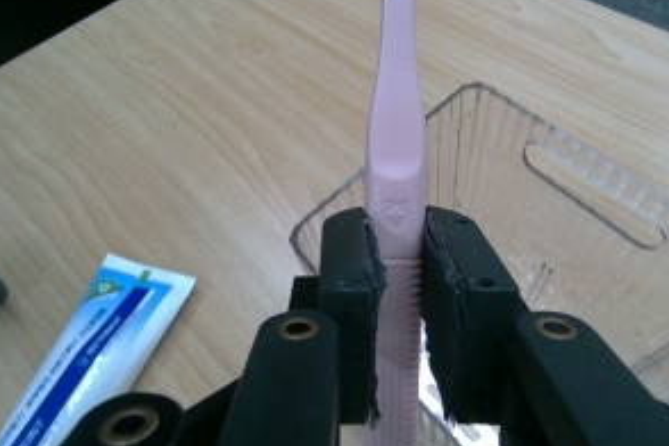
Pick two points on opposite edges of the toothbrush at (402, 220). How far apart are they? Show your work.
Actual size ≈ 1.0 cm
Edge pixels: (372, 220), (424, 220)
Size in the image = 424 - 372 = 52 px
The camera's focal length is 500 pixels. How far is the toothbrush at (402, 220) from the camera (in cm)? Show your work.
Depth = focal length · actual size / size in the image = 500 · 1.0 / 52 = 9.6 cm
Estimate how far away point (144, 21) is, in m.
0.425
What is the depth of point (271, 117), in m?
0.344
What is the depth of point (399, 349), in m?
0.104
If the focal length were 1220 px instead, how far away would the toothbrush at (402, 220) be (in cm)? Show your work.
Depth = focal length · actual size / size in the image = 1220 · 1.0 / 52 = 23.5 cm
